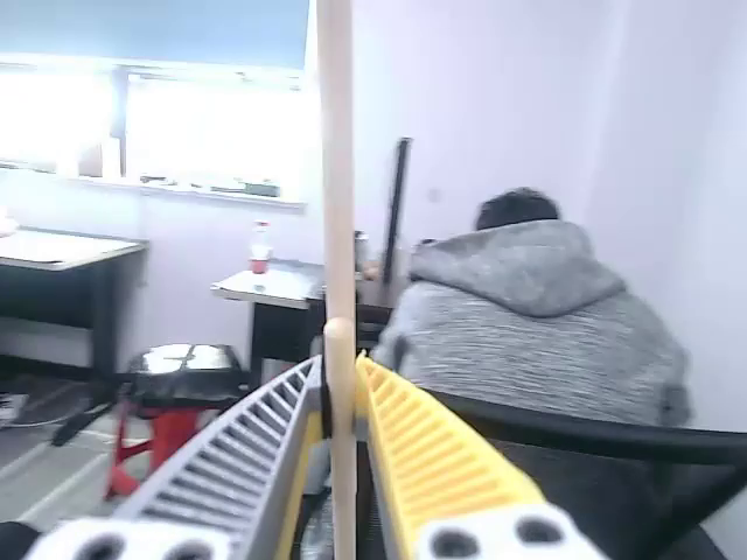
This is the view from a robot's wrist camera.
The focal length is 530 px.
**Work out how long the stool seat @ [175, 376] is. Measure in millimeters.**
Around 324 millimeters, longest side.

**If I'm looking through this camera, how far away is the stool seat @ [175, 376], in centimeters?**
About 150.2 centimeters from the camera.

